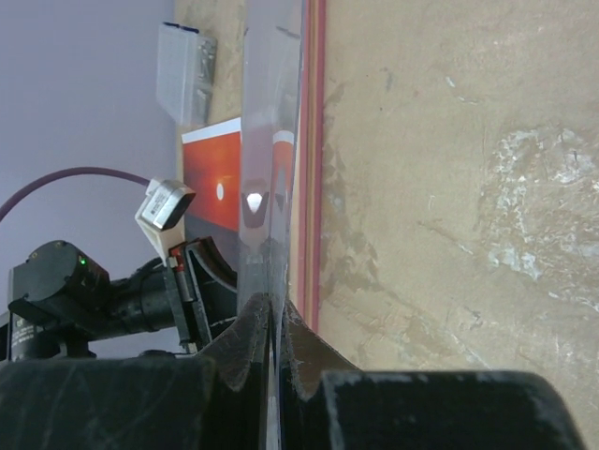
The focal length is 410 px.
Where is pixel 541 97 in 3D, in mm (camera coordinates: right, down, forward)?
(117, -62, 203)

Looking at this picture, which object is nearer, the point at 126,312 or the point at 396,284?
the point at 396,284

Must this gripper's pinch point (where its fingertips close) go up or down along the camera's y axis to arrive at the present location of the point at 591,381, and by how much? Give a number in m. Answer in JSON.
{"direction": "down", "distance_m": 0.043}

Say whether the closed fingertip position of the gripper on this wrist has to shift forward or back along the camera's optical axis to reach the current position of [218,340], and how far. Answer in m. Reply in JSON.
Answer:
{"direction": "back", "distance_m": 0.054}

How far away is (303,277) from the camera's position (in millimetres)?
384

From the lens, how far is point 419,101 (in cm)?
26.9

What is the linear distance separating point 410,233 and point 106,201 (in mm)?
685

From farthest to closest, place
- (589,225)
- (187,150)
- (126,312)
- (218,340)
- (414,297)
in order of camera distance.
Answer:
(187,150) → (126,312) → (414,297) → (589,225) → (218,340)

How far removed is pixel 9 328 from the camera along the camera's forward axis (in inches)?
14.66

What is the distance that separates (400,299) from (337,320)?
0.08 m

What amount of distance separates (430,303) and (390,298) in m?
0.04

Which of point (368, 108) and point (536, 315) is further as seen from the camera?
point (368, 108)

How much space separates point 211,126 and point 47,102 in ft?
1.14

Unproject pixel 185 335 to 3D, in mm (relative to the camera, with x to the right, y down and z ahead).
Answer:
(-104, 100, 364)

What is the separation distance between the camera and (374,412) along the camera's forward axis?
0.03 m

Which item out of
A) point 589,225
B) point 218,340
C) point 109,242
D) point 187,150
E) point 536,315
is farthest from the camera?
point 109,242

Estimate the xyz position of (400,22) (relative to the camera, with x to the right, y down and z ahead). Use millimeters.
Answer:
(68, -136, 279)

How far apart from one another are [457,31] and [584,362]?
187 mm

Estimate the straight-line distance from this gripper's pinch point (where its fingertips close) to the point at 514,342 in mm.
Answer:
149

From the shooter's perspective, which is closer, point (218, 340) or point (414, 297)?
point (218, 340)

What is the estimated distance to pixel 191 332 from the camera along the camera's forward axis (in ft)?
1.20

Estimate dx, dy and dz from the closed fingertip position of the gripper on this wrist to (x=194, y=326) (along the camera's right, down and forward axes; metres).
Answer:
(-0.088, 0.066, 0.222)

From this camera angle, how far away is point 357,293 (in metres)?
0.34

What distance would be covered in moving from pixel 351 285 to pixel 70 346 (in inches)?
10.56

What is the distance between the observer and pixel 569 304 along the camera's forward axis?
0.20 meters

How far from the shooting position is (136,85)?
2.568 feet

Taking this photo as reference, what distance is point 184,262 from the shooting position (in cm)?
36.5
